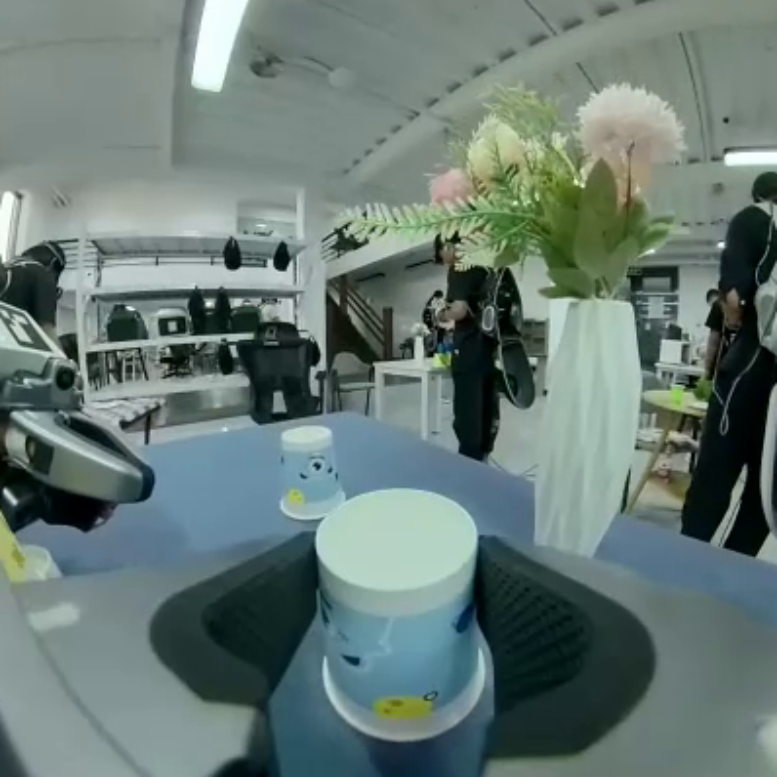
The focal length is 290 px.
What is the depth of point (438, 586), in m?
0.070
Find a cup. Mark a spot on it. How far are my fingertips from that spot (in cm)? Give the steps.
Where the fingertips would meet: at (383, 531), depth ≈ 10.7 cm
Cup: at (311, 473), depth ≈ 28.4 cm
Ahead = object depth - fingertip depth = 28.4 - 10.7 = 17.7 cm
Right of the fingertips ≈ -8.4 cm
Down from the fingertips ≈ 2.8 cm
Straight-line distance = sqrt(ahead^2 + right^2 + down^2) = sqrt(17.7^2 + (-8.4)^2 + 2.8^2) = 19.8 cm
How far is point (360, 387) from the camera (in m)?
3.233
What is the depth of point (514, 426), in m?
3.168
